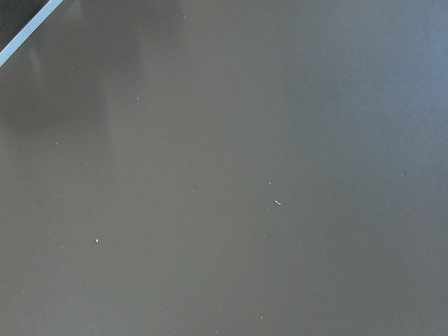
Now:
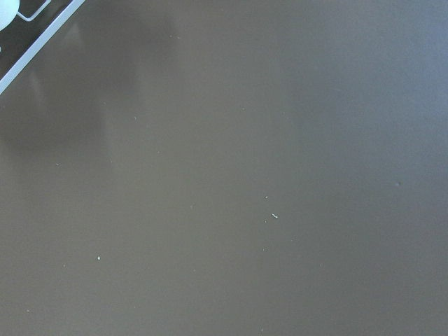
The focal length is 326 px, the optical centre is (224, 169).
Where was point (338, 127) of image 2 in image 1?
[344, 115]
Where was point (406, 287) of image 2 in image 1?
[407, 278]
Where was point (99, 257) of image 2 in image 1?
[97, 240]
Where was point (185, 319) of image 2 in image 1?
[184, 304]
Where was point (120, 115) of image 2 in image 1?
[122, 95]
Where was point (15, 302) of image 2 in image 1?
[9, 283]
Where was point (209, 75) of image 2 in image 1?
[215, 56]
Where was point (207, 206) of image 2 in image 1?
[209, 190]
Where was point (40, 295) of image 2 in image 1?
[36, 277]
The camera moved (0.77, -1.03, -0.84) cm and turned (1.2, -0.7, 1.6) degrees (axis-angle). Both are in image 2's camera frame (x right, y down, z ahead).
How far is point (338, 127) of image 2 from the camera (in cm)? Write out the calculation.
Same point in image 1: (344, 115)
Lens distortion: small
Corrected for the turn = (344, 115) rotated by (-1.2, 0.7, -1.6) degrees = (347, 118)
Parallax in x = 347 - 338 = 9 px, too small to triangulate
Depth ≈ 39.8 cm
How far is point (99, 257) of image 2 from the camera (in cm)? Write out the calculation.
Same point in image 1: (97, 240)
Lens distortion: small
Corrected for the turn = (97, 240) rotated by (-1.2, 0.7, -1.6) degrees = (103, 250)
Parallax in y = 250 - 257 = -7 px, too small to triangulate
Depth ≈ 36.8 cm
